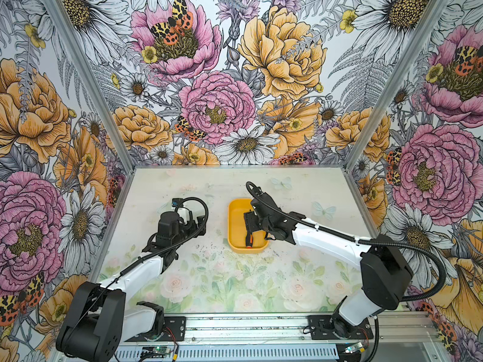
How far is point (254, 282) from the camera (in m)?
0.856
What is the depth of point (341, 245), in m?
0.506
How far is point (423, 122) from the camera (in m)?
0.800
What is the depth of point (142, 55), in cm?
85.5
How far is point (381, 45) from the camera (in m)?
0.833
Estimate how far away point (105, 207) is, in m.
1.044
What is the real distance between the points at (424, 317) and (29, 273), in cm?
126.5
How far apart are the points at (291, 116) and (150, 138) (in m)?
0.688
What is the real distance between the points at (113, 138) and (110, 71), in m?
0.309
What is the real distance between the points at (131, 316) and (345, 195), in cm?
105.4
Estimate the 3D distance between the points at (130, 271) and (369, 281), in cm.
51.5
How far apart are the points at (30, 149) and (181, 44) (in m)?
0.594
